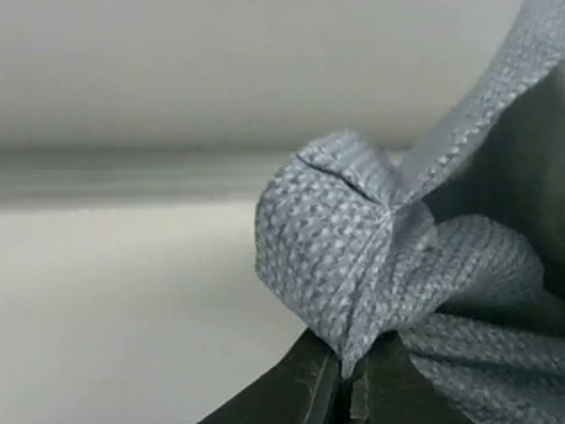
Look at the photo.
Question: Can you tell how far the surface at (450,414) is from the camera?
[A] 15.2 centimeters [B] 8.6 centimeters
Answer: [B]

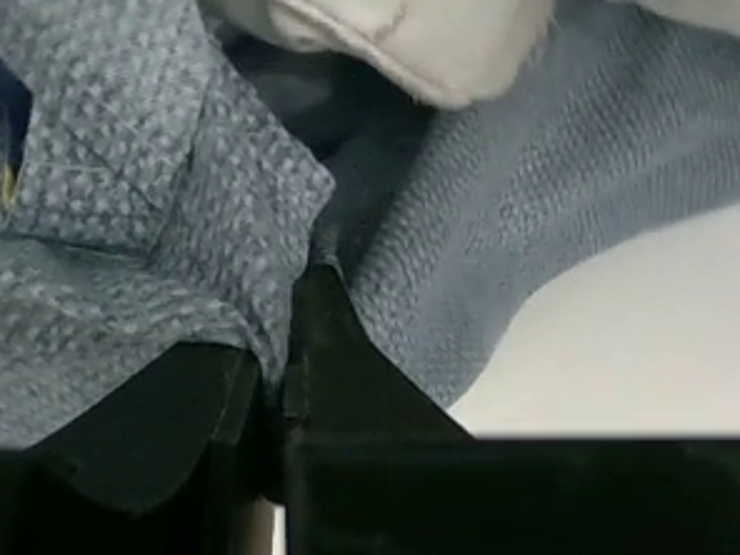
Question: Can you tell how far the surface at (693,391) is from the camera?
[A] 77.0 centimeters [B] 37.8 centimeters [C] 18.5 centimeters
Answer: [B]

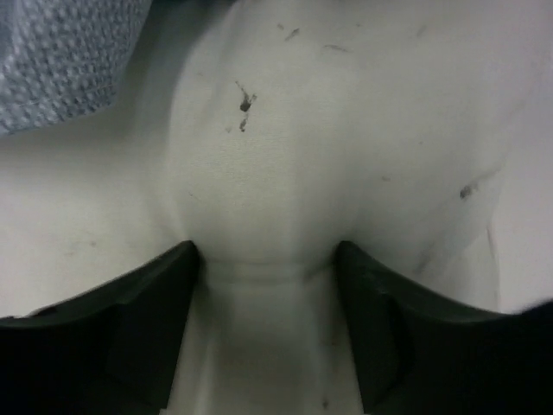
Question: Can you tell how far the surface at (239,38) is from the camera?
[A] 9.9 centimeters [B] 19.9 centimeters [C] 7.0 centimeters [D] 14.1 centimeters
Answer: [D]

